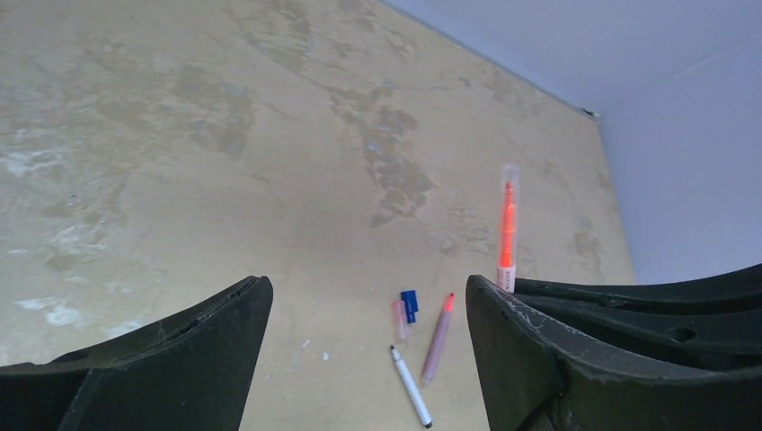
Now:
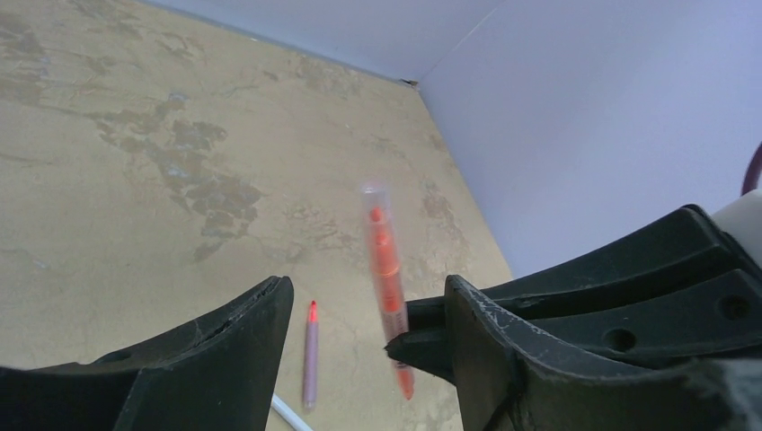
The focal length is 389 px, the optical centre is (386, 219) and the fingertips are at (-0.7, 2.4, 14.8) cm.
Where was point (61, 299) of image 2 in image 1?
[281, 223]
